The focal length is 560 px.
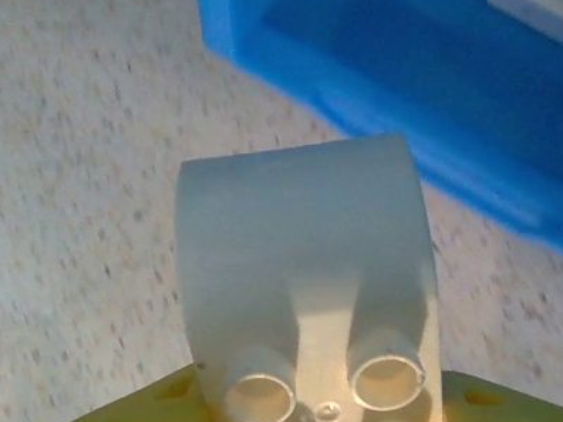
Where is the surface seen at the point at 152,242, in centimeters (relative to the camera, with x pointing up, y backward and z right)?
(-1.3, -23.3, -5.2)

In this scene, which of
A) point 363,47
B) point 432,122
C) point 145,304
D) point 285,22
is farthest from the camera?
point 145,304

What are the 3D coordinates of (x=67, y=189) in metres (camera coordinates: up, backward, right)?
(0.009, -0.247, -0.091)

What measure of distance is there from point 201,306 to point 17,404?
0.217 meters

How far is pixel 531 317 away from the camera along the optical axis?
18.6 cm

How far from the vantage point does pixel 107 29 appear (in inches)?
9.62

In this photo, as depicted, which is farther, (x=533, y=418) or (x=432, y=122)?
(x=432, y=122)

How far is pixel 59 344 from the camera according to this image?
244 mm

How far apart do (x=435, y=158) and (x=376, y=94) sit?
0.94 inches

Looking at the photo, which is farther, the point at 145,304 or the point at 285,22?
the point at 145,304

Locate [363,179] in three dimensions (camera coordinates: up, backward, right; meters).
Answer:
(0.004, -0.074, 0.011)

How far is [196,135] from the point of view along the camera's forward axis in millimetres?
229

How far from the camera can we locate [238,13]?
0.518 feet

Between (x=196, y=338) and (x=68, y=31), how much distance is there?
0.219m

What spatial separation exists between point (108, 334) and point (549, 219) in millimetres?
179

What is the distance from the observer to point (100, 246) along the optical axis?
0.789 feet

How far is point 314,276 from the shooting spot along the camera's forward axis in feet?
0.227

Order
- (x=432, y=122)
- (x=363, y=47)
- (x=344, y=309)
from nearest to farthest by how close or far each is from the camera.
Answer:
(x=344, y=309) → (x=432, y=122) → (x=363, y=47)

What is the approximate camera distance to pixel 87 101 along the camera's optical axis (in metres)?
0.246

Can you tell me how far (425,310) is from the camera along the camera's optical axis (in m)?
0.068

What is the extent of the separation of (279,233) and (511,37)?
0.511 feet

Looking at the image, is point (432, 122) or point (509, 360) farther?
point (509, 360)

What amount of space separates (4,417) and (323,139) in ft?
0.596
